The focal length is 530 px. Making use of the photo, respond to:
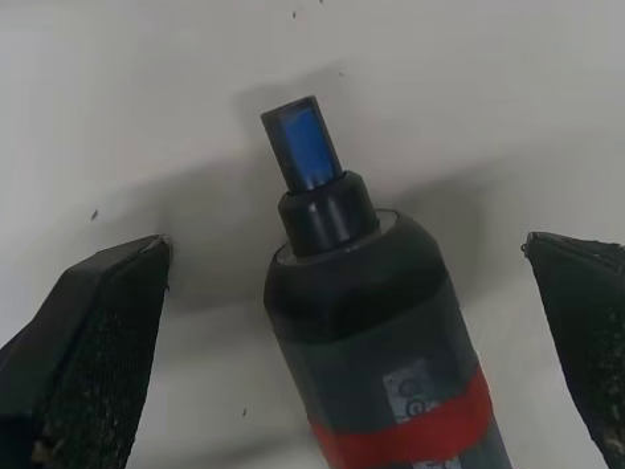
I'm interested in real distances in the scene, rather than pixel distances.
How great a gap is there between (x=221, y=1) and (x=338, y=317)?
0.06 meters

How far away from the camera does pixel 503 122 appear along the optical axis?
0.360 feet

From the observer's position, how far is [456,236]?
0.11 metres

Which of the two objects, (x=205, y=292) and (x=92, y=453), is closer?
(x=92, y=453)

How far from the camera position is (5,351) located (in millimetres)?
65

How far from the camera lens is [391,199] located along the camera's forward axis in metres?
0.11

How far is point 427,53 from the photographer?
0.10 m

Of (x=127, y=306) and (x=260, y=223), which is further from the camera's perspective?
(x=260, y=223)

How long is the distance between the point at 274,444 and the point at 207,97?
0.235 feet

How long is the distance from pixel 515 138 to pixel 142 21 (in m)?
0.08

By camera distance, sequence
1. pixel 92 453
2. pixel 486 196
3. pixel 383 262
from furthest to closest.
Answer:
1. pixel 486 196
2. pixel 383 262
3. pixel 92 453

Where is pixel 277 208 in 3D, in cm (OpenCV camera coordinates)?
(-0.7, -0.5, 10.6)

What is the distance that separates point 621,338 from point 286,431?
0.218 ft

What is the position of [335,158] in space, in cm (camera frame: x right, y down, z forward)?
(0.4, -1.4, 9.5)

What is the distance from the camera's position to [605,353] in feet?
0.25

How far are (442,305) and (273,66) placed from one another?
0.179 feet

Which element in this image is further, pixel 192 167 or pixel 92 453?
pixel 192 167

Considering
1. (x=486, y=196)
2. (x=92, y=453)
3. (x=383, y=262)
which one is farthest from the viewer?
(x=486, y=196)

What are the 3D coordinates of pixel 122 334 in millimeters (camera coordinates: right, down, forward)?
(-28, 15, 77)

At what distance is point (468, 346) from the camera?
0.320 ft

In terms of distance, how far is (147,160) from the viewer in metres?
0.10

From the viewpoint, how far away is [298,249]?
3.77 inches
